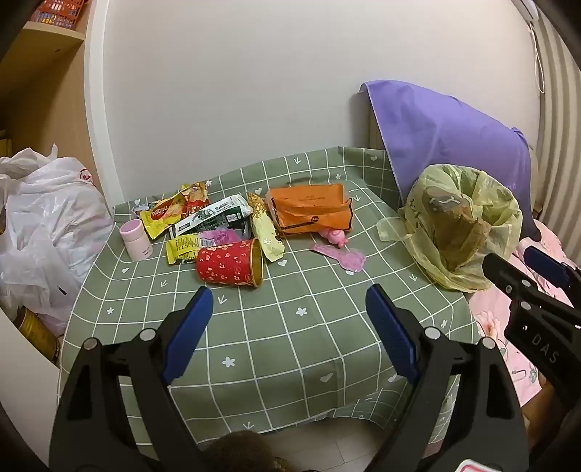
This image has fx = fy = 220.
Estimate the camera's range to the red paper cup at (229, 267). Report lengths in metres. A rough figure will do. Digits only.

0.28

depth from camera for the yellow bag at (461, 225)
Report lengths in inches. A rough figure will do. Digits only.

10

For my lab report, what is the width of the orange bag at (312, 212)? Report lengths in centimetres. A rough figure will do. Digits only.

14

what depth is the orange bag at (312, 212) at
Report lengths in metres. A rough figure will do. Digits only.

0.37

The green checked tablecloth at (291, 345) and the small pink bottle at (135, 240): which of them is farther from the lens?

small pink bottle

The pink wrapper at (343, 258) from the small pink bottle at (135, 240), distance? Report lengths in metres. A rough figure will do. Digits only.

0.37

